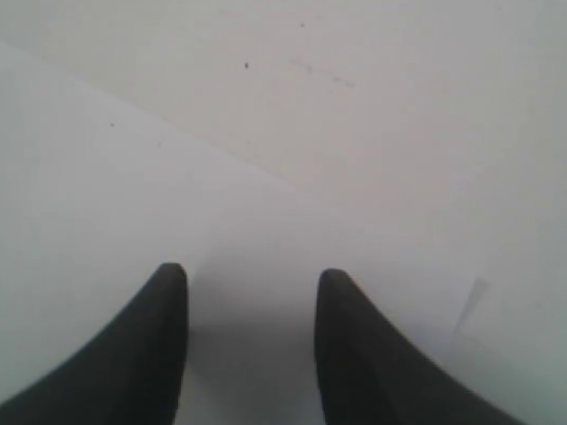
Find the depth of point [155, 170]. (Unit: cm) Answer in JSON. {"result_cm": 15}
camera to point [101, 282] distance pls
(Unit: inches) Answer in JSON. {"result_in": 5}
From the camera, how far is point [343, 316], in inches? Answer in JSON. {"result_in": 4}
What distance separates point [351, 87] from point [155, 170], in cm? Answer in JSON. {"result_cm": 6}
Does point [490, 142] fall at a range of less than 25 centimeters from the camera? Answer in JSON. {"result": true}
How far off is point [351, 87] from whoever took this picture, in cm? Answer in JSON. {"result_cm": 16}
